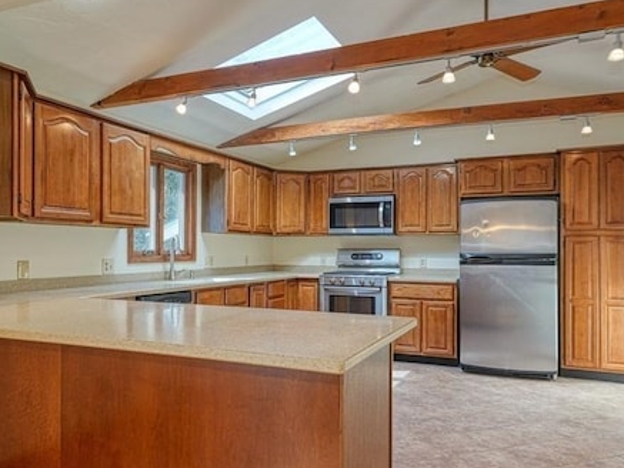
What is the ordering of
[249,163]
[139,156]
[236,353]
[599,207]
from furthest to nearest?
[249,163], [599,207], [139,156], [236,353]

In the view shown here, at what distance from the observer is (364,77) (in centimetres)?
449

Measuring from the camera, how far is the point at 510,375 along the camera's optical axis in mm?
4667

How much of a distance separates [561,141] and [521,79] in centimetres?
203

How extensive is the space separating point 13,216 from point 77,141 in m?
0.79

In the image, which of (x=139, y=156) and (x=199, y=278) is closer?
(x=139, y=156)

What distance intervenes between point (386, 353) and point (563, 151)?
3.73m

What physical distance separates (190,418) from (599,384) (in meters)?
4.15

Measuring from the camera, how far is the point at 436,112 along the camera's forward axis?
4.41 metres

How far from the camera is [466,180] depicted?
4.98 meters

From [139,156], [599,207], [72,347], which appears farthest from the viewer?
[599,207]

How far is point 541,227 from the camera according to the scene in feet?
15.0

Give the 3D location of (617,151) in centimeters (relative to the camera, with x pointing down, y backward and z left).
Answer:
(-74, -444, -276)

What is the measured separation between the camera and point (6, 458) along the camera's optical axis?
6.26 ft

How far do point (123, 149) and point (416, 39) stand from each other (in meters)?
2.21

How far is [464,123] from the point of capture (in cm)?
436

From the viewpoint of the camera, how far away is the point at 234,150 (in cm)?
530

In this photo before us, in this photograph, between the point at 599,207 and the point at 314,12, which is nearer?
the point at 314,12

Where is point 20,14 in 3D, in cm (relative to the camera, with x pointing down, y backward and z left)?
(-116, -261, 155)

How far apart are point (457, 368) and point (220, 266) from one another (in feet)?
9.00

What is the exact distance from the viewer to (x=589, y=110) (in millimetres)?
4044

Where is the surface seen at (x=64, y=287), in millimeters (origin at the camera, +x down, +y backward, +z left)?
(387, -3458, 1777)

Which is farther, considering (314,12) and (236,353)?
(314,12)
